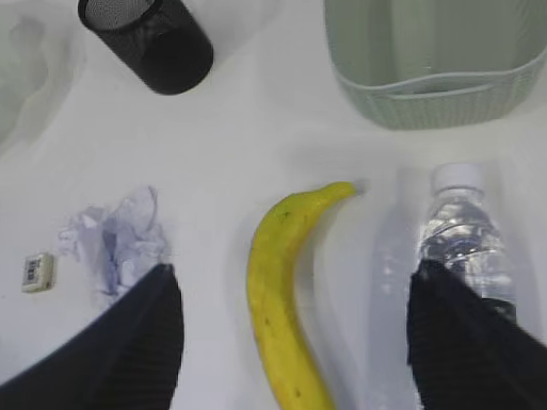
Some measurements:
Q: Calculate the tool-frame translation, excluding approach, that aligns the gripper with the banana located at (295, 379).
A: Shift 0.2 in to the right and 7.8 in down.
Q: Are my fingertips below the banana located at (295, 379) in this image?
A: No.
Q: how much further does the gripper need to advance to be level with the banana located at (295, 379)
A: It's 6.2 in.
